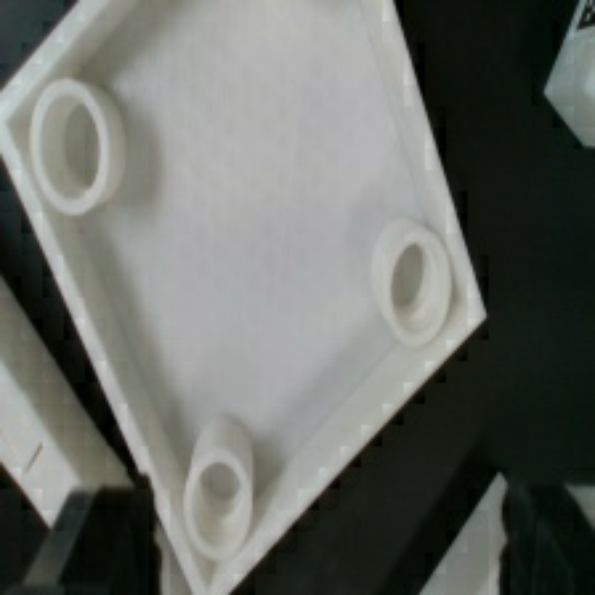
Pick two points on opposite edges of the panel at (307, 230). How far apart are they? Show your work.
Actual span ≈ 17.2 cm
Opposite edges: (77, 330), (442, 172)
Span in pixels = √((442 − 77)² + (330 − 172)²) = 398 px
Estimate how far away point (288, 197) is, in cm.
21.7
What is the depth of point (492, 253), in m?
0.233
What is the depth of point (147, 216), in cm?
21.2
